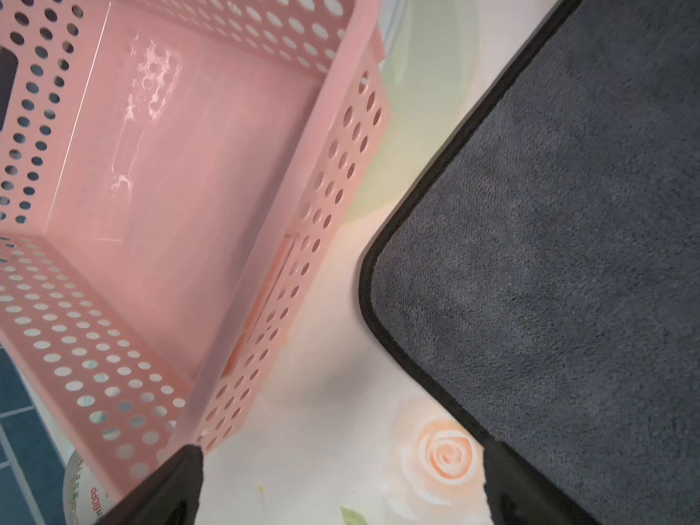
1. Distance of the spot at 431,422 from the lens?
A. 12 in B. 4 in C. 7 in
C. 7 in
2. Distance of the spot at 217,133 from the lens?
A. 14 in B. 21 in C. 9 in
C. 9 in
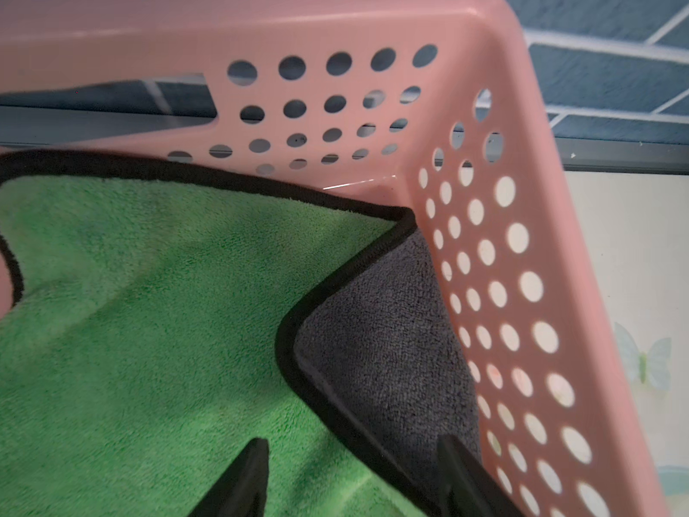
3. Distance of the spot at 511,208 from the lens?
A. 7 in B. 4 in C. 14 in
B. 4 in
4. Distance of the spot at 681,319 from the lens?
A. 19 in B. 11 in C. 7 in
C. 7 in
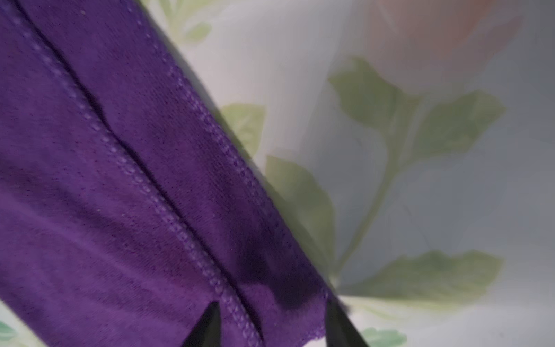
5. Distance of the spot at 446,113 from the lens?
A. 3 in B. 2 in
A. 3 in
6. Distance of the spot at 500,343 from the lens?
A. 6 in B. 4 in
B. 4 in
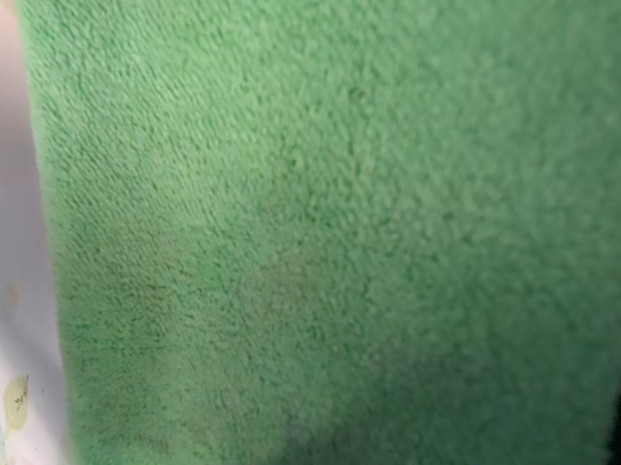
7. Distance of the spot at 411,300 from the lens (inches)? No need to be exact.
3 in
8. Distance of the spot at 157,253 from the lens?
A. 6 in B. 4 in
B. 4 in
